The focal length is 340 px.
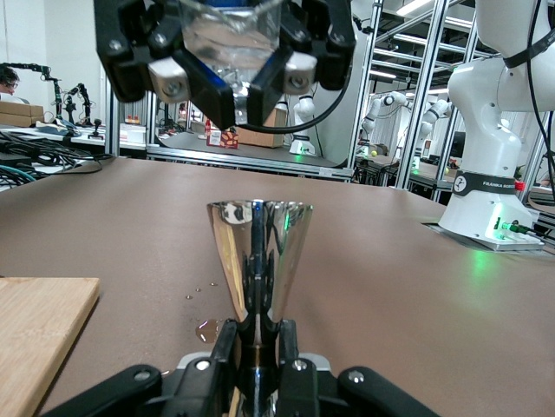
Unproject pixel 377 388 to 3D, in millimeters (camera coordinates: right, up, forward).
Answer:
(30, -54, 103)

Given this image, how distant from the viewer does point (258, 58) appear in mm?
210

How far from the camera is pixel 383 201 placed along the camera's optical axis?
1119mm

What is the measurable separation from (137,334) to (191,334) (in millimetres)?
45

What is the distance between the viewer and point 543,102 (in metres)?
0.54

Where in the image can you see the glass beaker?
(231, 36)

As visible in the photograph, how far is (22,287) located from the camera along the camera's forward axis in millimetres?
299

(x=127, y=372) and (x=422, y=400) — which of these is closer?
(x=127, y=372)

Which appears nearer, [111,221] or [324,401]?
[324,401]

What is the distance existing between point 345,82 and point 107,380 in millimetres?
230

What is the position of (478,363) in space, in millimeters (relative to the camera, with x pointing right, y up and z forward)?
(187, -143, 315)

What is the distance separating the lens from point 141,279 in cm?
38.3

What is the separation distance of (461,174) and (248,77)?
27.56 inches

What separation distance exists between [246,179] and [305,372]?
108.7cm

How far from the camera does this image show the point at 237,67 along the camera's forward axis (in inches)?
8.21

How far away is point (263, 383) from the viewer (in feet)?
0.43

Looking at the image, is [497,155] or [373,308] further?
[497,155]

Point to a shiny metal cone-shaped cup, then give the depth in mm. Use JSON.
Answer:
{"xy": [258, 252], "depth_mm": 126}

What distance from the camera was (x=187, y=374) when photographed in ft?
0.37
